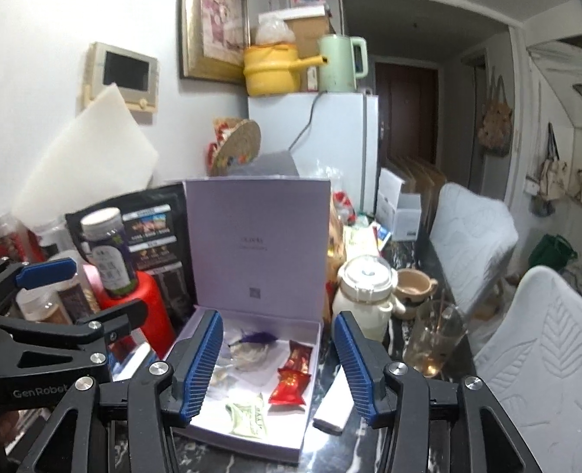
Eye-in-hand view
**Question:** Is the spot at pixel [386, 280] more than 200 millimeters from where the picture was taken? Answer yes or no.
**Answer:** Yes

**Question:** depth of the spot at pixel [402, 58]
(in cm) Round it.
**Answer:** 280 centimeters

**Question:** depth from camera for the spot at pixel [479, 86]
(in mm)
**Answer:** 1981 millimeters

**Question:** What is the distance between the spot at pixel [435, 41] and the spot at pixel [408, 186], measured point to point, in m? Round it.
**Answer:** 2.40 meters

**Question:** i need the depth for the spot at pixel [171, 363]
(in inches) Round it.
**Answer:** 3 inches

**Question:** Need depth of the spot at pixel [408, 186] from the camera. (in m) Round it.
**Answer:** 0.74 meters

